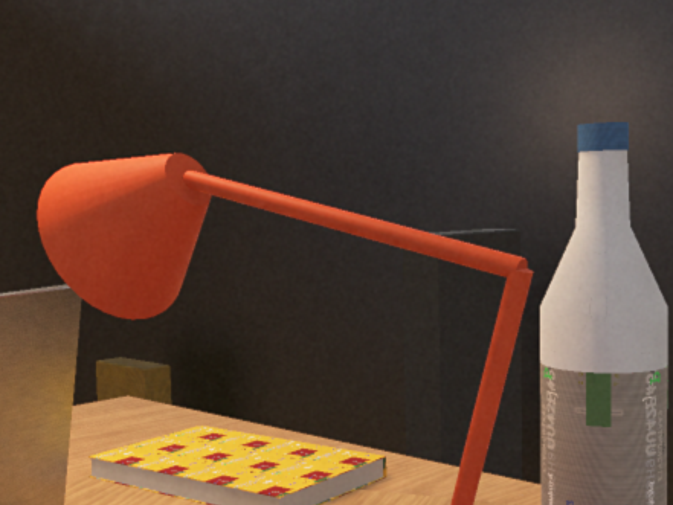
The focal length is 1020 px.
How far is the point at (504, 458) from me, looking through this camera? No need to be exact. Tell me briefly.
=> Maybe 231 cm.
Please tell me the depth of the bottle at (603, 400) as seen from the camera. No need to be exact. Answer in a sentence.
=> Its depth is about 63 cm.
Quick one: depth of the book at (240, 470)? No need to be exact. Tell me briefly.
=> Looks like 89 cm.
